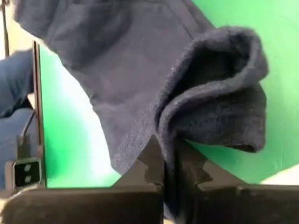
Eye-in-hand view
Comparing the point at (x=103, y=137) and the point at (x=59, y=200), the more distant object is the point at (x=103, y=137).
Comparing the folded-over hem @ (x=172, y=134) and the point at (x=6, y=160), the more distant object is the point at (x=6, y=160).
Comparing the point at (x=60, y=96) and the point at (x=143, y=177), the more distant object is the point at (x=60, y=96).
